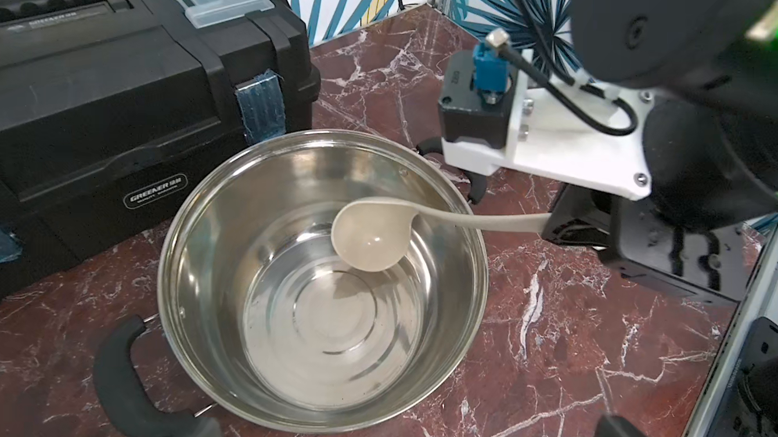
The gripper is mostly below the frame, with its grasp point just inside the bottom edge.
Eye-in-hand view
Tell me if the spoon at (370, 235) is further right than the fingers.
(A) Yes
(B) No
(B)
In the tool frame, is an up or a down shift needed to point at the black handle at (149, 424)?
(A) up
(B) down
(B)
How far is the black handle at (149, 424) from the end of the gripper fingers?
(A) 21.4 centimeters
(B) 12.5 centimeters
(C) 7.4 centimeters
(A)
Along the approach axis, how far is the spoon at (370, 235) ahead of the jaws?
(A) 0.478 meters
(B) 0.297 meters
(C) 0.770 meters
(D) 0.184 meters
(B)
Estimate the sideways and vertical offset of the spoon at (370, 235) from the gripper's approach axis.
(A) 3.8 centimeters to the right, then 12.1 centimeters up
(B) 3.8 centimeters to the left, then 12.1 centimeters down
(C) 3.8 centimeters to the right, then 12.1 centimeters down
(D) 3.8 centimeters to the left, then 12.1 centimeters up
(B)
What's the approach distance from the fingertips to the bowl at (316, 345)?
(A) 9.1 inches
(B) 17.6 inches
(A)
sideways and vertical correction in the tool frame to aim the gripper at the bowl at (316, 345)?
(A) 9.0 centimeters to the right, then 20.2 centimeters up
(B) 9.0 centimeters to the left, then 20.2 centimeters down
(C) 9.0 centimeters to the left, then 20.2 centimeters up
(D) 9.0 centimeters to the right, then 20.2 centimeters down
(B)
